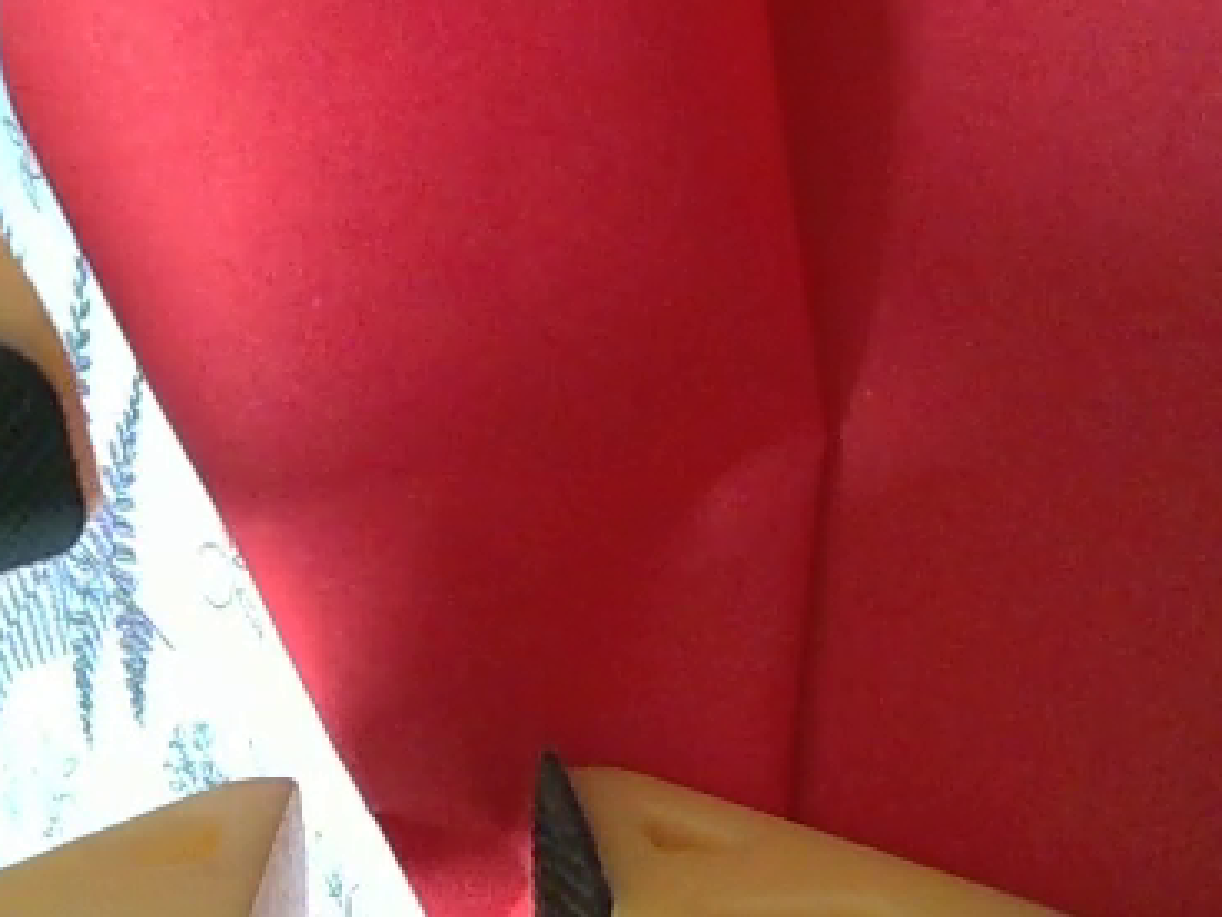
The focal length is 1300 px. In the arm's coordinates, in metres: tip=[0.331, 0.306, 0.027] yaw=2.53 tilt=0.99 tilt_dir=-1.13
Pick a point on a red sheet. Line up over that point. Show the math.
Red sheet: pixel (403, 71)
Going straight down, the gripper lands at: (434, 832)
Error right in the image ~ 0.010 m (as if seen from straight overhead; perspective puts the point's pixel left of the landing spot)
Error up in the image ~ 0.052 m
Image right, in the arm's axes = (cos(yaw), sin(yaw)) = (cos(2.53), sin(2.53)) = (-0.819, 0.574)
Image up, in the arm's axes = (-sin(yaw), cos(yaw)) = (-0.574, -0.819)
Move = error right * image right + error up * image up = 0.010 * (-0.819, 0.574) + 0.052 * (-0.574, -0.819) = (-0.038, -0.037) m
Goal = tip + move = (0.331, 0.306) + (-0.038, -0.037) = (0.293, 0.269) m
Length of the move = sqrt((-0.038)**2 + (-0.037)**2) = 0.053 m
Lined up before moving (within 0.02 m)? 0.053 >= 0.02, so no
